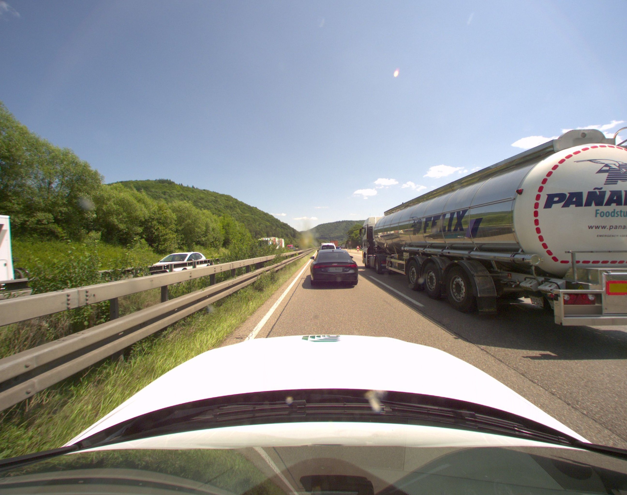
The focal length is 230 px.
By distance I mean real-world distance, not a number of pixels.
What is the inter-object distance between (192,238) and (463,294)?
4994cm

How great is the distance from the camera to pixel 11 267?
817cm

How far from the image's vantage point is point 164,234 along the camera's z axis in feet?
120

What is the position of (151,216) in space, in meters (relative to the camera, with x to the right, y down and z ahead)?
(-25.27, -4.48, 35.54)

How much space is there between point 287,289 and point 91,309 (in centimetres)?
554

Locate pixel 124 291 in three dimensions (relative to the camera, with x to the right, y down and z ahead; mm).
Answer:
(-2383, 556, 2898)

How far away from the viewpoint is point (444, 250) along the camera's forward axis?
20.4ft

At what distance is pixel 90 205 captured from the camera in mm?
24784

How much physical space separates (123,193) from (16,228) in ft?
85.1

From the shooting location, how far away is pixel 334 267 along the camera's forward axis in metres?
8.38

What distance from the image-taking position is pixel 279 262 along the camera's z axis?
12.1m

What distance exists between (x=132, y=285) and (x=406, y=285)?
811 centimetres

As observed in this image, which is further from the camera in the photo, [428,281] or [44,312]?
[428,281]

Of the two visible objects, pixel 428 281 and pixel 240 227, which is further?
pixel 240 227

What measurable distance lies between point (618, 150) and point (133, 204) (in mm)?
39118

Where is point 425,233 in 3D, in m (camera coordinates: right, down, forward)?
(3.39, -0.40, 7.38)

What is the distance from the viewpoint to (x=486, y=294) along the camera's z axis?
14.7 ft

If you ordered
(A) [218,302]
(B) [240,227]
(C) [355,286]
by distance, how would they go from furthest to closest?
(B) [240,227] > (C) [355,286] > (A) [218,302]

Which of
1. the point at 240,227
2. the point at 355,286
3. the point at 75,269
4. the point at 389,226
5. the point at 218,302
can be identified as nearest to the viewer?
the point at 75,269

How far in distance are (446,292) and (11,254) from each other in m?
14.2

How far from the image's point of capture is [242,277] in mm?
6430

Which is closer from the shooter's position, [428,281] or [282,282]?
[428,281]

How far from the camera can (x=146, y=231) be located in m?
36.7
